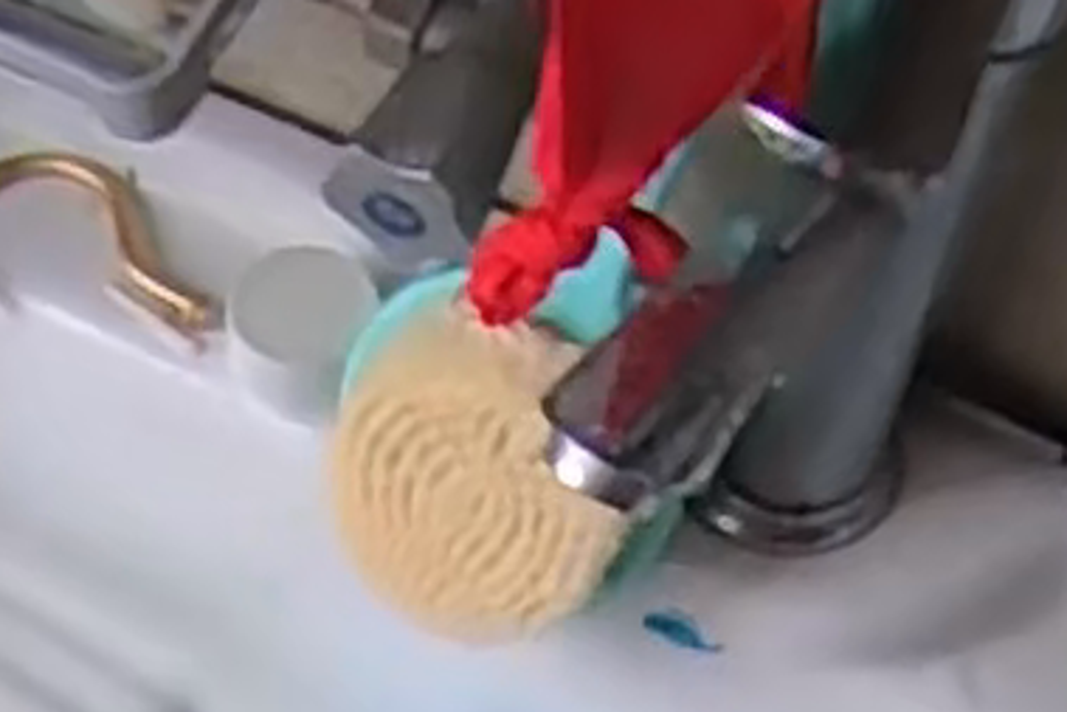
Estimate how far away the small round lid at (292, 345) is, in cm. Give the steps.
Opposite edges: (305, 245), (305, 424)
True size ≈ 4.7 cm
Apparent size = 424 - 245 = 179 px
Focal length ≈ 2040 px
Depth = focal length × true size / apparent size = 2040 × 4.7 / 179 = 53.6 cm
